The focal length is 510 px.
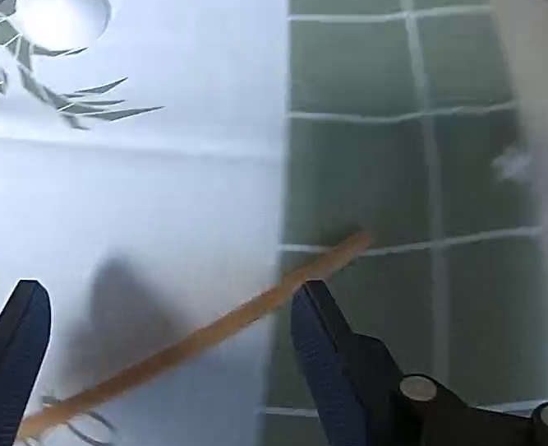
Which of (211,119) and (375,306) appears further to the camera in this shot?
(211,119)

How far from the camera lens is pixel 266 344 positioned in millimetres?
143

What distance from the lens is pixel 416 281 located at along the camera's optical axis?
5.65 inches

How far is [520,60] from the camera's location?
190 millimetres

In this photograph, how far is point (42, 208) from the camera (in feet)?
0.502

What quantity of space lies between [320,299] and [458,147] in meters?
0.081

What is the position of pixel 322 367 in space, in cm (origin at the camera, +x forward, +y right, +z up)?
(9.8, 1.0, -2.9)

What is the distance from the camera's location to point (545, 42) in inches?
7.68

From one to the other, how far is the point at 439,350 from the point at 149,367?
0.268 feet

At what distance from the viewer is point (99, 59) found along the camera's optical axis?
17.7 centimetres

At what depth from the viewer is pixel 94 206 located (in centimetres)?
15.4

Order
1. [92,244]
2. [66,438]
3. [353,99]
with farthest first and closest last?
[353,99] > [92,244] > [66,438]

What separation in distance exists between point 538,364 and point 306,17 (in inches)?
5.83

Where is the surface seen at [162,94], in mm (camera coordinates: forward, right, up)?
(171, -39, 45)

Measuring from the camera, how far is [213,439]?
13.3cm

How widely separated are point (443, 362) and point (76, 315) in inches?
4.20

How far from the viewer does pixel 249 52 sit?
180 mm

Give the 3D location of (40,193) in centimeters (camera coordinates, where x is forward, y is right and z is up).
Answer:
(15.5, -7.7, 0.9)

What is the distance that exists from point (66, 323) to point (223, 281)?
0.049 metres

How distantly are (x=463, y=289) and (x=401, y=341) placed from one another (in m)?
0.023

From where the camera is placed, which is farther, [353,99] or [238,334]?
[353,99]

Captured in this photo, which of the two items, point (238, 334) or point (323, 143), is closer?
point (238, 334)

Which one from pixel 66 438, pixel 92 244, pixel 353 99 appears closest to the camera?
pixel 66 438
